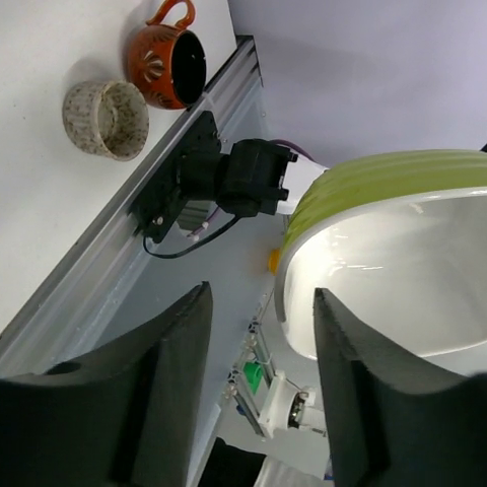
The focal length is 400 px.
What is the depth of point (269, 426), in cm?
104.6
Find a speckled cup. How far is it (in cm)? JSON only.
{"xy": [92, 121], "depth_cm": 33.2}
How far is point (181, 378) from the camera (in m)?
0.105
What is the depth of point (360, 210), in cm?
10.6
